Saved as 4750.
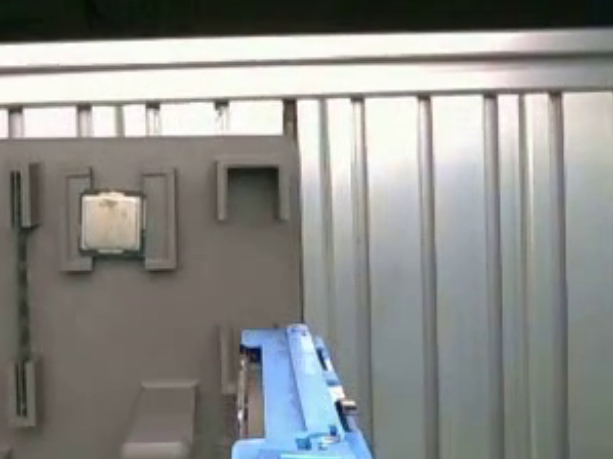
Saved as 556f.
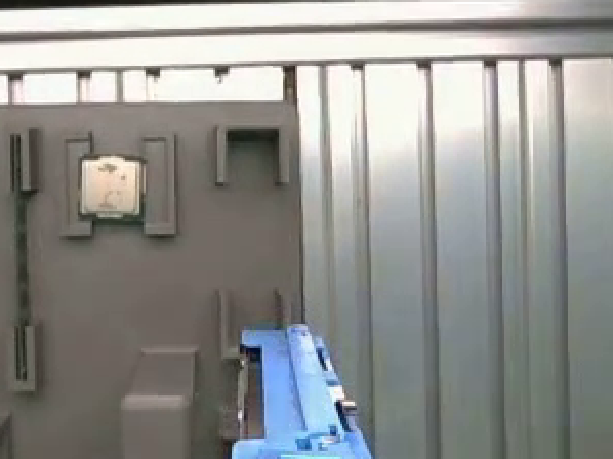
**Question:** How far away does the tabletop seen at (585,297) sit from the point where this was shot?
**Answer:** 50.4 cm.

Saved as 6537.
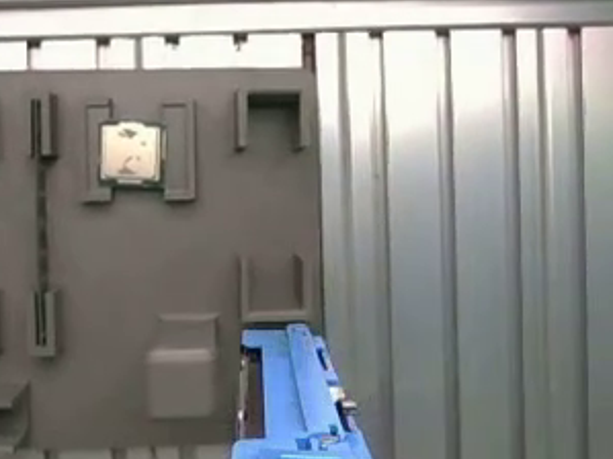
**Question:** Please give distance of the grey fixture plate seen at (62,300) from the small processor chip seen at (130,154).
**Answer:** 9.3 cm.

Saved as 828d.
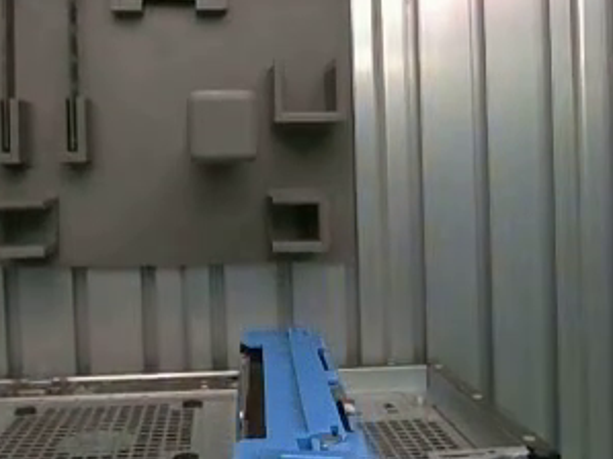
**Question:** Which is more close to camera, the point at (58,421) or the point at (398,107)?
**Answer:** The point at (58,421).

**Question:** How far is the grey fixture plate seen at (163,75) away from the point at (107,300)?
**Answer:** 13.5 cm.

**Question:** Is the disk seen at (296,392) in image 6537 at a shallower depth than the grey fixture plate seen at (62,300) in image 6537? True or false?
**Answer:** True.

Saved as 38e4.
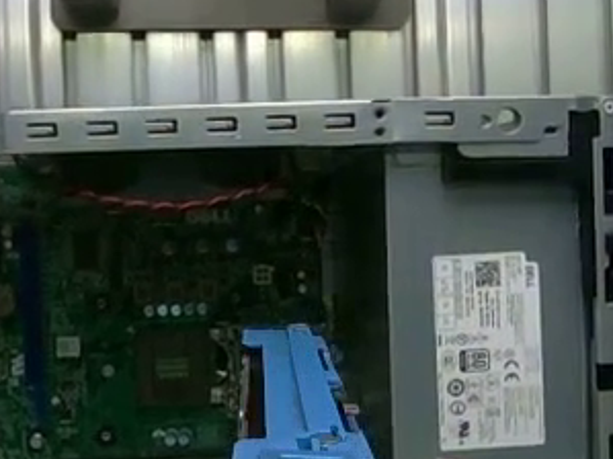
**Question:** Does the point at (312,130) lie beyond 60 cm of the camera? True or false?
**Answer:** False.

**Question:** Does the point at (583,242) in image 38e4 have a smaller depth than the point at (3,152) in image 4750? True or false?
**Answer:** True.

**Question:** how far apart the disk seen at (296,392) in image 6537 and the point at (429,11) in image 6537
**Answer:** 34.5 cm.

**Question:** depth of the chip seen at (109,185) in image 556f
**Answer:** 44.7 cm.

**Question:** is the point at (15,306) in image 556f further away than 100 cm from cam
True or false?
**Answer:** False.

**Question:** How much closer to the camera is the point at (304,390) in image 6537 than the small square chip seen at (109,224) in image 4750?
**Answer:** 26.2 cm.

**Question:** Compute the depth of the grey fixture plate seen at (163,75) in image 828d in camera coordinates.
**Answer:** 45.8 cm.

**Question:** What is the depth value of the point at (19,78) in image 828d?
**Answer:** 44.8 cm.

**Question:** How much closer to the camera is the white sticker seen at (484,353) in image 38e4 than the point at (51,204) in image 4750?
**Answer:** 12.4 cm.

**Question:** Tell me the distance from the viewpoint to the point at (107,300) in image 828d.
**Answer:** 46.9 cm.

